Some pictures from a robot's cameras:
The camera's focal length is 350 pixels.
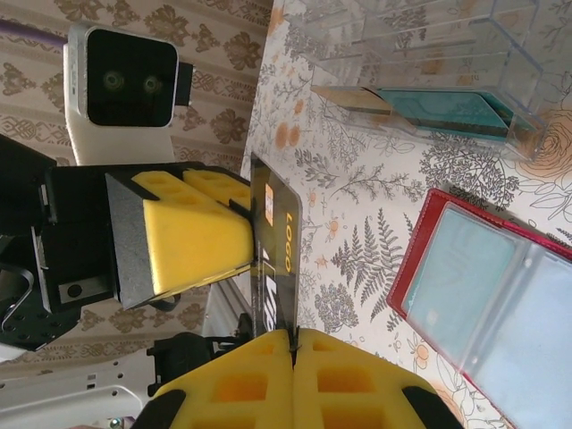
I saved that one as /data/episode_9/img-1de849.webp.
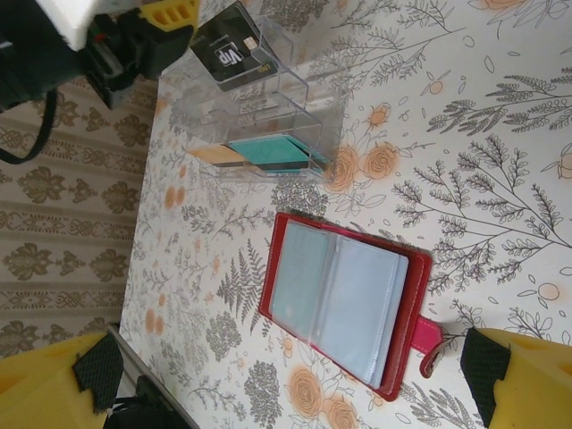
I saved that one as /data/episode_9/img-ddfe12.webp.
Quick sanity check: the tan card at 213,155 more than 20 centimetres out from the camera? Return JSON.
{"answer": true}

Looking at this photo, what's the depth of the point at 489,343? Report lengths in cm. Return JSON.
{"answer_cm": 8.2}

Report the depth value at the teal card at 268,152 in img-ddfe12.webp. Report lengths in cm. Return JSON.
{"answer_cm": 32.0}

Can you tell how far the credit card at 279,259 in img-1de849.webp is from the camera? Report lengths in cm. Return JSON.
{"answer_cm": 9.2}

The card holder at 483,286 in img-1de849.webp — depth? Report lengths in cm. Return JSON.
{"answer_cm": 21.6}

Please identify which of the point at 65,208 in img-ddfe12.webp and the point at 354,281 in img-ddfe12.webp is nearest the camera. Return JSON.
{"answer": "point at 354,281 in img-ddfe12.webp"}

